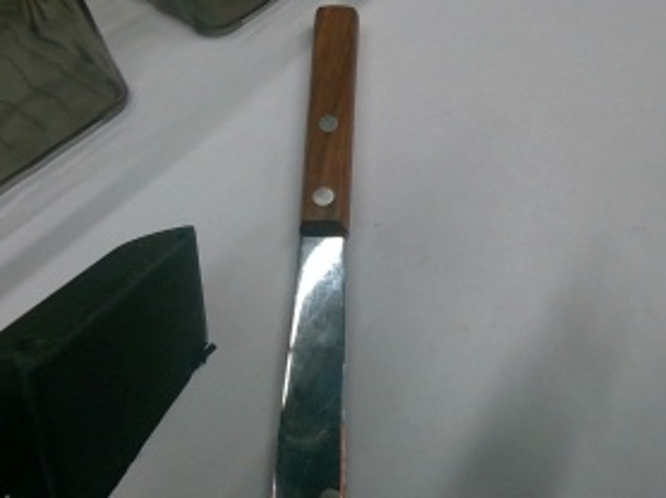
<question>What does the brown wooden handle measure across?</question>
<answer>roughly 0.014m</answer>
<question>Which is nearer to us in this shot, the knife or the brown wooden handle?</question>
<answer>the knife</answer>
<question>Can you estimate how far the knife at (312,432) is from the brown wooden handle at (336,25)?</question>
<answer>roughly 0.137m</answer>
